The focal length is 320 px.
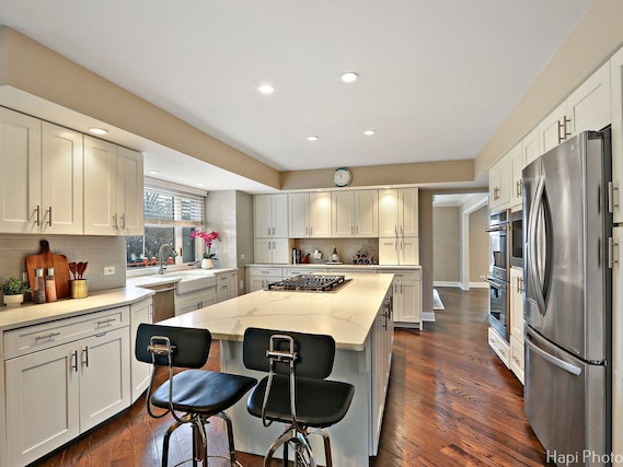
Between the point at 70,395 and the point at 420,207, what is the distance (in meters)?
4.93

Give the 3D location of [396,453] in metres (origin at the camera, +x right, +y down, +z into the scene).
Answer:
(0.53, 1.37, 1.98)

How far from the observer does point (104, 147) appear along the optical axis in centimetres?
273

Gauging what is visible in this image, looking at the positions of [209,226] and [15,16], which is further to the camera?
[209,226]

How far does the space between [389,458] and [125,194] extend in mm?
2941

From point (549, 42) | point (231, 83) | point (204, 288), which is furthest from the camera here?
point (204, 288)

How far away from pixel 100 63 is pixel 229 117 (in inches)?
43.0

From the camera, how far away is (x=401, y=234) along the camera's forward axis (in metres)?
5.07

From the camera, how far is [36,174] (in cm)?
224

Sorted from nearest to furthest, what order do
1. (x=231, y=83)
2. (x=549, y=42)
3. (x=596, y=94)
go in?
(x=596, y=94) → (x=549, y=42) → (x=231, y=83)

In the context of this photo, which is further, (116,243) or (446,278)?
(446,278)

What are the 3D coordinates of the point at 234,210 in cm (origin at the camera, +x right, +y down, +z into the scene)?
(-124, -37, 532)

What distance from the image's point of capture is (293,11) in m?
1.65

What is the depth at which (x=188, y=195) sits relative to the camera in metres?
5.10

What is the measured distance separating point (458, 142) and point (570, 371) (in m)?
2.92

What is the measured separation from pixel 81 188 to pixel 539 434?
359 centimetres

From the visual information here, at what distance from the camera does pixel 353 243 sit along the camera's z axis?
5691 millimetres

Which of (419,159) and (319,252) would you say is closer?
(419,159)

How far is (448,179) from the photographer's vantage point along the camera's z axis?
15.4 feet

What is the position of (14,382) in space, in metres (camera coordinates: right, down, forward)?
(-1.64, 0.83, 1.86)

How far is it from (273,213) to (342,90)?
3.47 metres

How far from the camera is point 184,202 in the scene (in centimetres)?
507

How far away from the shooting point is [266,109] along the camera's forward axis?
289 centimetres
